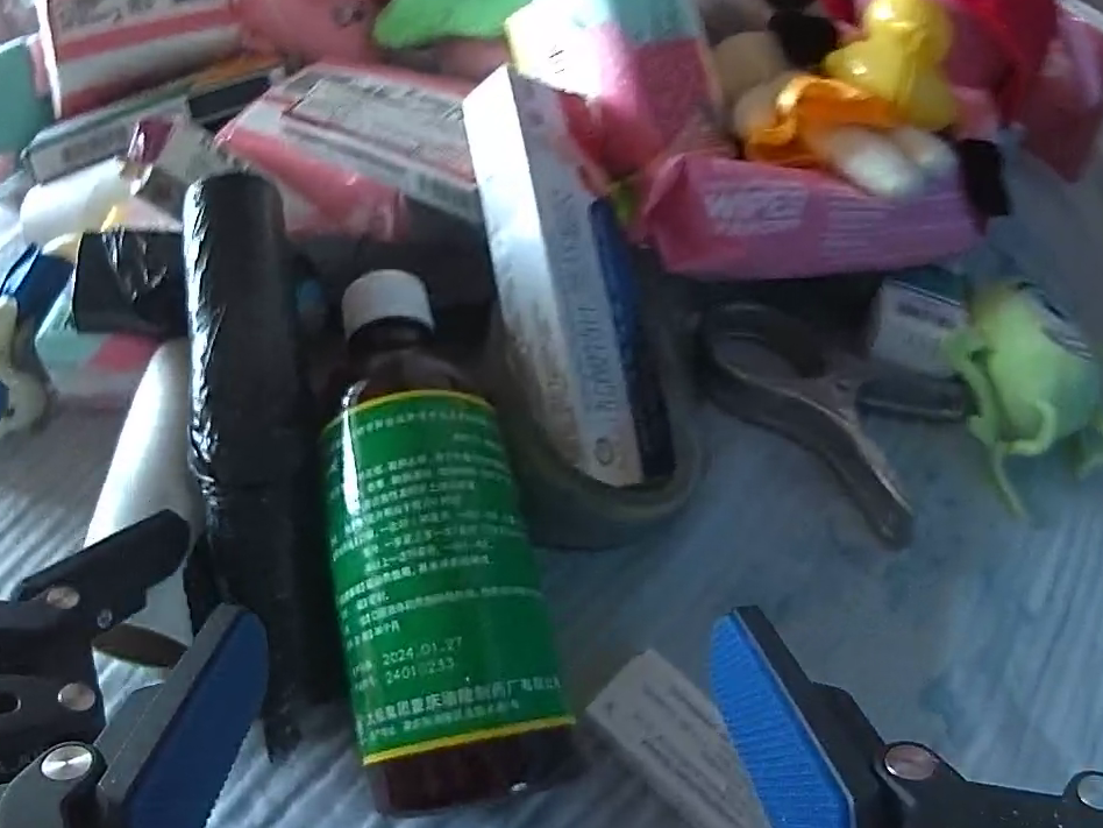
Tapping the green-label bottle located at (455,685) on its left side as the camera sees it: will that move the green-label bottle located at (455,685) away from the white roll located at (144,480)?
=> yes
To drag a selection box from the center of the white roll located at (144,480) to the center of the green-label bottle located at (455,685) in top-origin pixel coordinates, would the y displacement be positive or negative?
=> positive
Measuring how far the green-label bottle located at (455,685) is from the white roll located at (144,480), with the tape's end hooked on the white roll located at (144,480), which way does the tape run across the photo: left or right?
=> right
